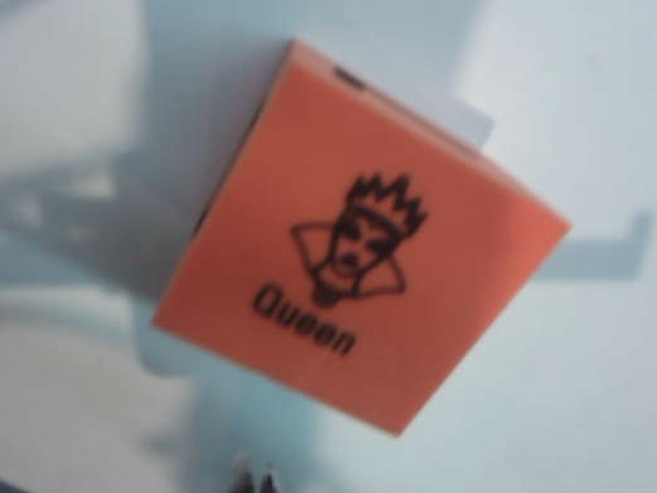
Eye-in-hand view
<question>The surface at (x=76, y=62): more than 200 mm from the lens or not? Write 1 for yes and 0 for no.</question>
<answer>0</answer>
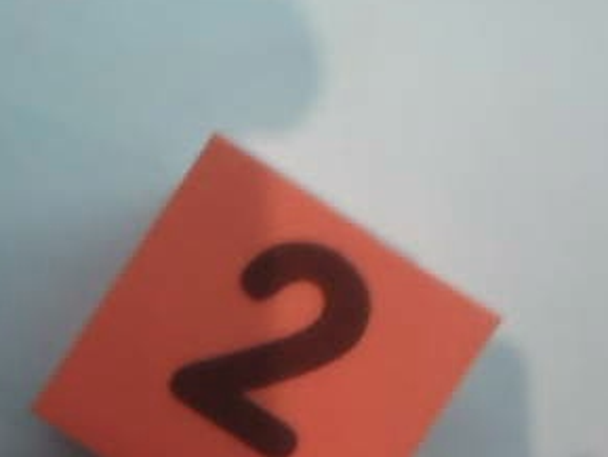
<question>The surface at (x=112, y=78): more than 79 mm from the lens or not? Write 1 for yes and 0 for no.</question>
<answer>1</answer>
